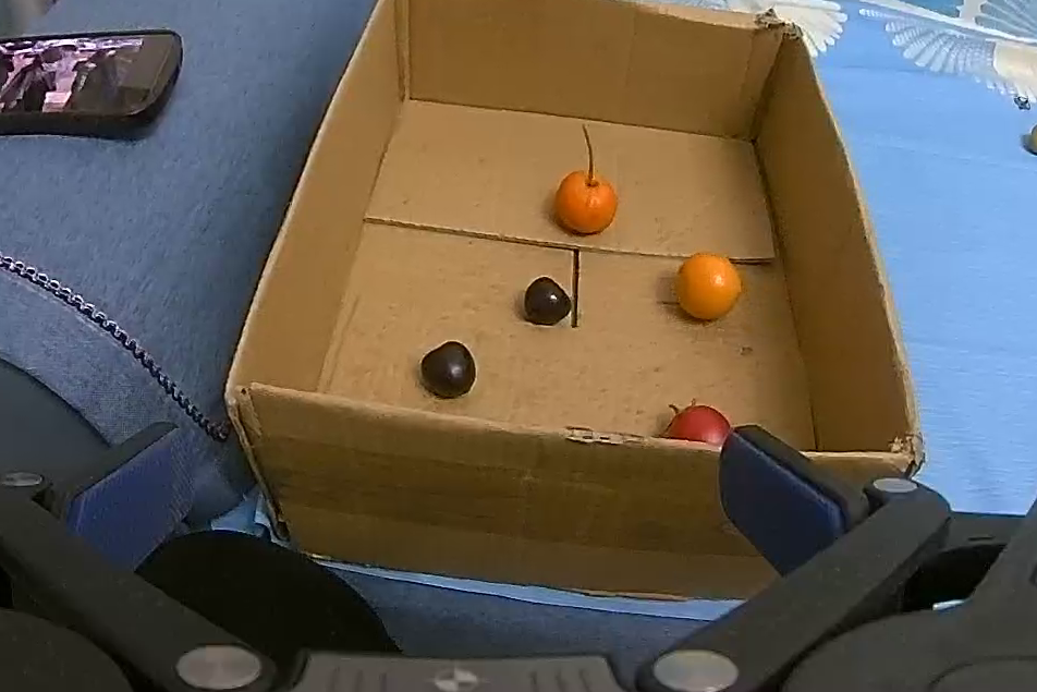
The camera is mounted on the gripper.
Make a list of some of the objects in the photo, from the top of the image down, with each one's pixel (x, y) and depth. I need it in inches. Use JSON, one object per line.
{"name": "small orange fruit", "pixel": [584, 203], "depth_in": 19.3}
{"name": "small orange fruit", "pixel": [708, 286], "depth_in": 17.4}
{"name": "dark round fruit", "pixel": [546, 302], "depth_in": 17.7}
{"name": "dark round fruit", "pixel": [449, 369], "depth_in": 16.1}
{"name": "small red fruit", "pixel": [700, 423], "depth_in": 14.9}

